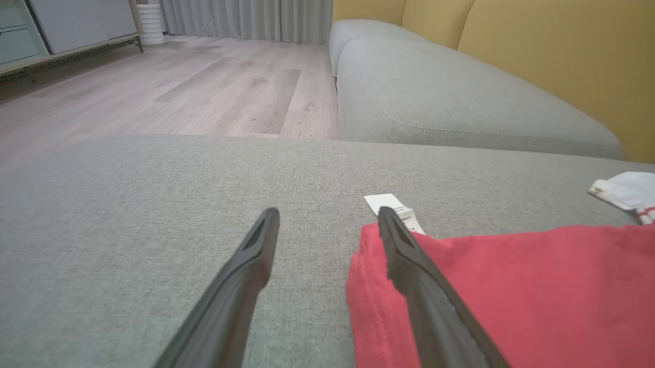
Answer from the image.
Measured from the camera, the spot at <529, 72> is 815 millimetres away.
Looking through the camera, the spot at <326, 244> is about 161 millimetres away.
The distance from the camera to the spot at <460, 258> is 153 millimetres.
